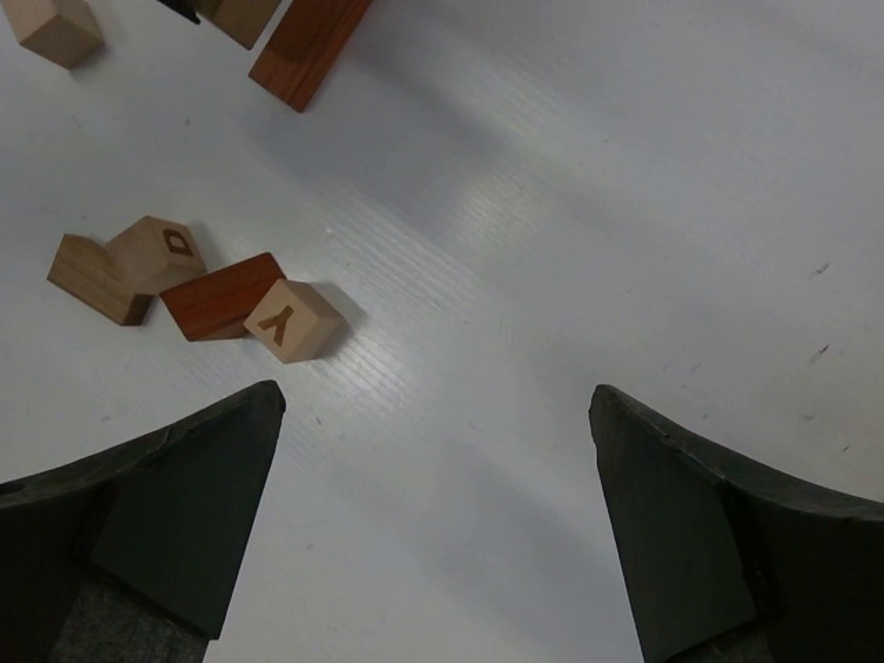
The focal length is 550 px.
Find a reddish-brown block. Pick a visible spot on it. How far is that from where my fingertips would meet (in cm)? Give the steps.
Where the fingertips would meet: pixel (433, 396), depth ≈ 14.9 cm
Reddish-brown block: pixel (210, 307), depth ≈ 26.9 cm
Ahead = object depth − fingertip depth = 26.9 − 14.9 = 12.0 cm
Right of the fingertips ≈ -11.5 cm
Down from the fingertips ≈ -2.9 cm
Distance = √(ahead² + right² + down²) = √(12.0² + (-11.5)² + (-2.9)²) = 16.9 cm
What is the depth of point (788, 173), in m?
0.238
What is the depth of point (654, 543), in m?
0.102
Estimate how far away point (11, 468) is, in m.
0.335
